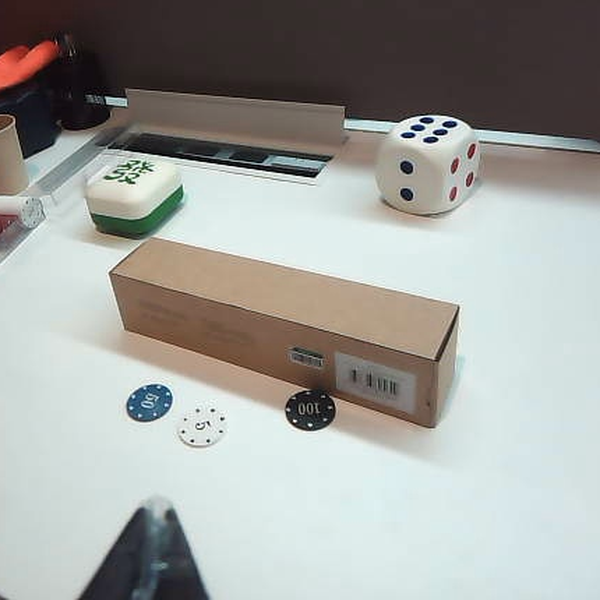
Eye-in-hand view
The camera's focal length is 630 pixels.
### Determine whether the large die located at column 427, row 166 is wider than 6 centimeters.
yes

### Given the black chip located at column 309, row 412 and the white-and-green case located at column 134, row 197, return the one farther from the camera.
white-and-green case

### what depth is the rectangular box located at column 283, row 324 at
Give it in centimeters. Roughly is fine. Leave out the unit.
49

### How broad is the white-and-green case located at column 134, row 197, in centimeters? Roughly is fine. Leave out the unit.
12

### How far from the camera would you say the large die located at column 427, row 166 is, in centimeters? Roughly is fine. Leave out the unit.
64

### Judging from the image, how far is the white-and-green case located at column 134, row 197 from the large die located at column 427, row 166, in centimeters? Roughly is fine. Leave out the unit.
31

